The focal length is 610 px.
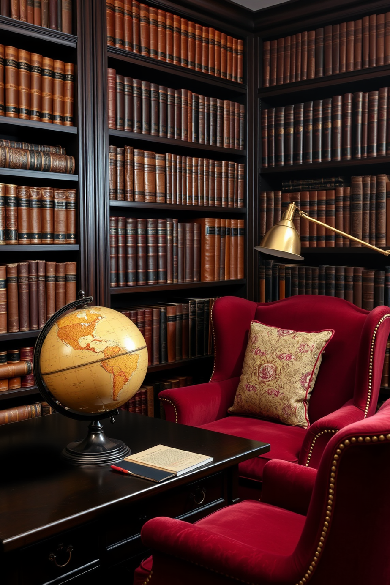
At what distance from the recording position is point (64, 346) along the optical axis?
1.79m

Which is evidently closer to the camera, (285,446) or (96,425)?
(96,425)

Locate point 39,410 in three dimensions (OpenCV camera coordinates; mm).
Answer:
(-747, 568, 2942)

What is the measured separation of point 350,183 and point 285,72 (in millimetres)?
805

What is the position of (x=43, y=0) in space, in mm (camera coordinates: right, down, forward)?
(-725, -1396, 2922)

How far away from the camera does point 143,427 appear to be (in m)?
2.24

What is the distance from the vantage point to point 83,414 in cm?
188

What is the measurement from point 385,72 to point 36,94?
1.89m

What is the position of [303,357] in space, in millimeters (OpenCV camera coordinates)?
(526, 314, 2967)

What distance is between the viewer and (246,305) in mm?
3471

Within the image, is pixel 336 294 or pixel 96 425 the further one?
pixel 336 294

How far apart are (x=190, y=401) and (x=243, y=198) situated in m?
1.52

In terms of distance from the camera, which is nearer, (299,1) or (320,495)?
(320,495)

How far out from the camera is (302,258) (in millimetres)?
2865

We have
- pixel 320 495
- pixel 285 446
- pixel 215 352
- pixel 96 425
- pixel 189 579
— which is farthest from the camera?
pixel 215 352

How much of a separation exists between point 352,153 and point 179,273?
4.05ft

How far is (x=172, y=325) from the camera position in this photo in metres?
3.60

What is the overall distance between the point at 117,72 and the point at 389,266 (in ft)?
6.29

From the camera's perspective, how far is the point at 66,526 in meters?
1.48

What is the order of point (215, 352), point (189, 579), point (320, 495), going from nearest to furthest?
point (320, 495), point (189, 579), point (215, 352)

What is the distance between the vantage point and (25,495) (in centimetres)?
162

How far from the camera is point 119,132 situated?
10.6 ft

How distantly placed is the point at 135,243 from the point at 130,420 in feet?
4.28
